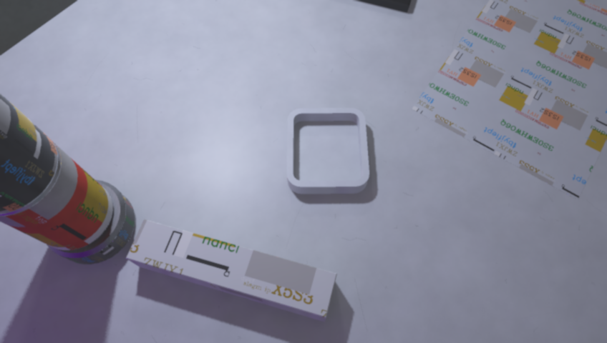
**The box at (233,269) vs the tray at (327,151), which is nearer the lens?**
The box

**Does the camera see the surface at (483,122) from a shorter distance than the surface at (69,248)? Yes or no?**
No

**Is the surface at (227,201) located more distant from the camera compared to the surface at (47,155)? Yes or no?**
Yes

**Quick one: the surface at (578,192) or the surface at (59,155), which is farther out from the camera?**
The surface at (578,192)

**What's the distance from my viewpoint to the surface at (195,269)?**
Approx. 41.2 cm

